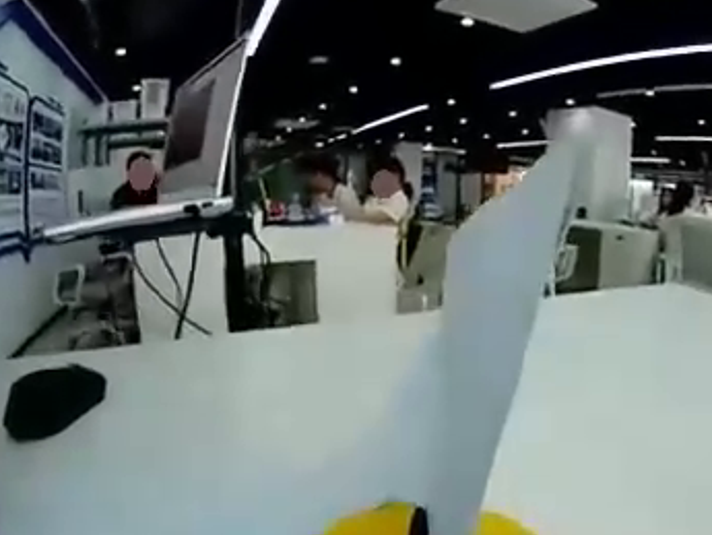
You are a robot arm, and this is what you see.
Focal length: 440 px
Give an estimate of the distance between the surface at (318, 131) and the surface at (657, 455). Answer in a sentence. My estimate is 584 cm.
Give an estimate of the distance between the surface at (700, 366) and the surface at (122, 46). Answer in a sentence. My estimate is 531 cm.
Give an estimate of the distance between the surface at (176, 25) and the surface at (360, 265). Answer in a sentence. My estimate is 142 cm.
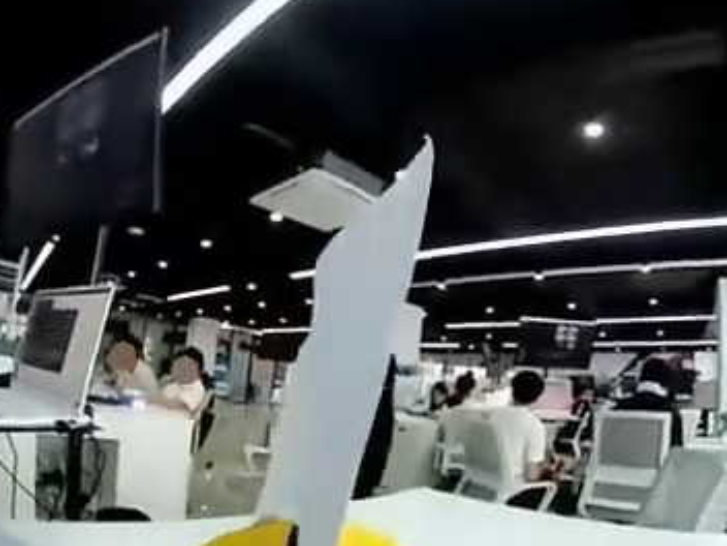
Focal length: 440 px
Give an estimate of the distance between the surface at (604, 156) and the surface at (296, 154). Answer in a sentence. My estimate is 252 cm.
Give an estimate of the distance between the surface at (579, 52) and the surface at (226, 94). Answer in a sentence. My estimate is 235 cm.
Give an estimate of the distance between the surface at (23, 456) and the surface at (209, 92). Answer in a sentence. My estimate is 256 cm.
